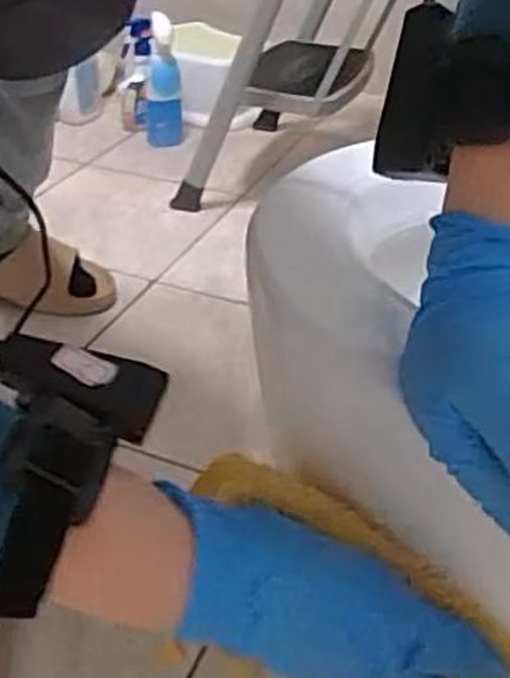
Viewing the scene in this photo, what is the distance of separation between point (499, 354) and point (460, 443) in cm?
3.1

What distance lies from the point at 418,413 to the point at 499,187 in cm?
8.5

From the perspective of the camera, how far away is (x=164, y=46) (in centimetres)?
141.8

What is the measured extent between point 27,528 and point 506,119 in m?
0.214

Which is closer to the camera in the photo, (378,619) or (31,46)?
(378,619)

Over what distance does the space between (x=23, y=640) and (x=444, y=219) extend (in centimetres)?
50.7

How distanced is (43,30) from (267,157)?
1.039 metres

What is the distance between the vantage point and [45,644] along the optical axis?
0.668 metres

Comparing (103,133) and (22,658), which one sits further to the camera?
(103,133)

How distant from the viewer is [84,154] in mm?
1574

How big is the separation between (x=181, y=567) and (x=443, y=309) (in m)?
0.129

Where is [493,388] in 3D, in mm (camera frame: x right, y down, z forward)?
(74, 14, 273)

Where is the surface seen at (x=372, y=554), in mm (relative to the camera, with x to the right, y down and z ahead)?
(45, 82, 344)

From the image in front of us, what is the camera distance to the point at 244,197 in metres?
1.310

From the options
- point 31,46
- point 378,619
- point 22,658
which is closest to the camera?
point 378,619

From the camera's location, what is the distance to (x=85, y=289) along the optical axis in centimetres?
106.4

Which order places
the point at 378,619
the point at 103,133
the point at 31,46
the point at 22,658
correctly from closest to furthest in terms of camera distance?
the point at 378,619 < the point at 31,46 < the point at 22,658 < the point at 103,133

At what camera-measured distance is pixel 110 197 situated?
1.323m

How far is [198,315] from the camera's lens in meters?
1.103

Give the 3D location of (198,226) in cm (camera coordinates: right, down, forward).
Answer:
(-9.0, -18.1, 131.8)

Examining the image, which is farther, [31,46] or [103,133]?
[103,133]

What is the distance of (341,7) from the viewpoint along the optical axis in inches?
61.46

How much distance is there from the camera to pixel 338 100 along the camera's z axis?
1.250 metres
